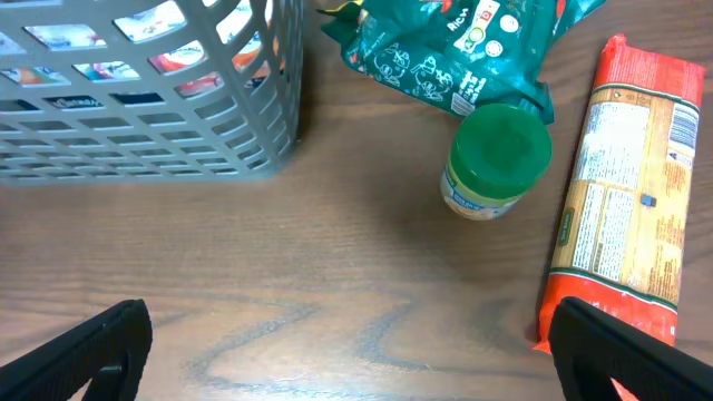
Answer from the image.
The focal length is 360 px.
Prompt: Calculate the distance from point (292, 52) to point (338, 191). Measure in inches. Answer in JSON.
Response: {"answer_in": 4.9}

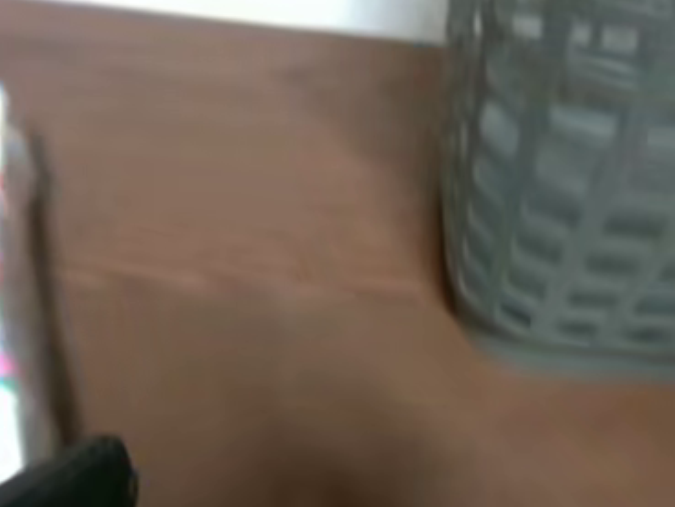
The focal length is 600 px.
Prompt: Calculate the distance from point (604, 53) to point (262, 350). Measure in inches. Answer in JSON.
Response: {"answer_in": 8.5}

